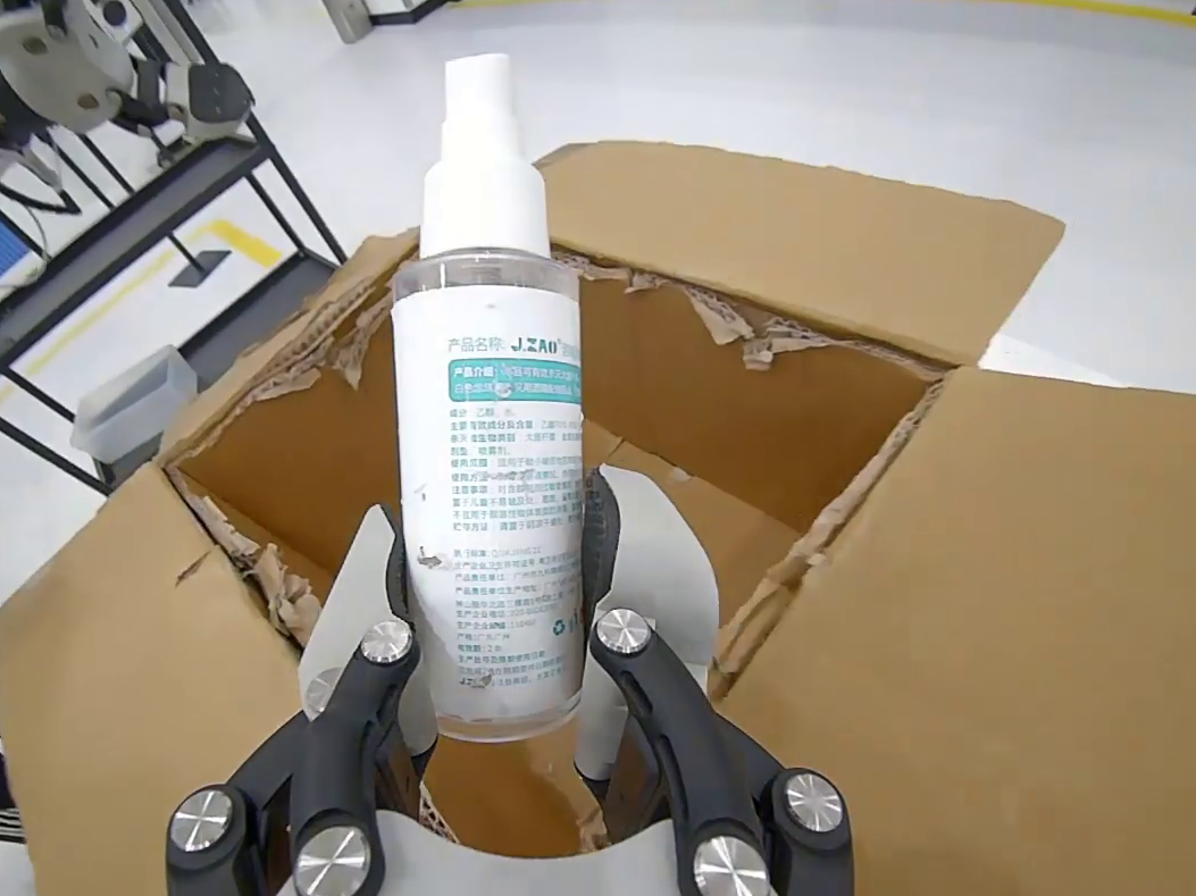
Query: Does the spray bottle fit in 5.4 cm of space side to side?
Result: Yep
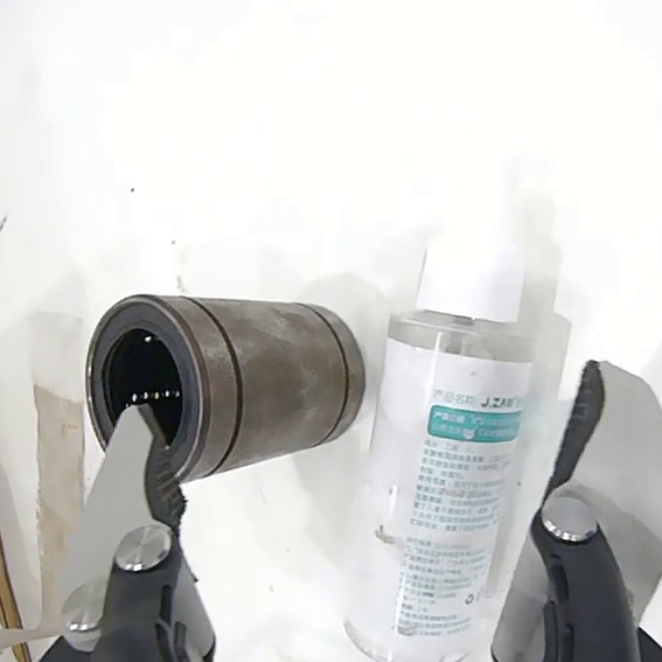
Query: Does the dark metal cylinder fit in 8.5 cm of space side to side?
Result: Yep
